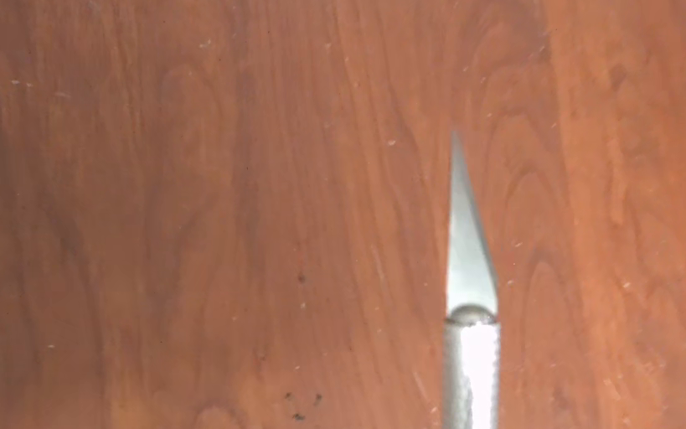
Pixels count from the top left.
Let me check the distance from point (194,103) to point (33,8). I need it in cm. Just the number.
5.7
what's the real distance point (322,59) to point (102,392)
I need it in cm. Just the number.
13.5
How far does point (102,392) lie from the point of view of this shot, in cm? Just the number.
20.0
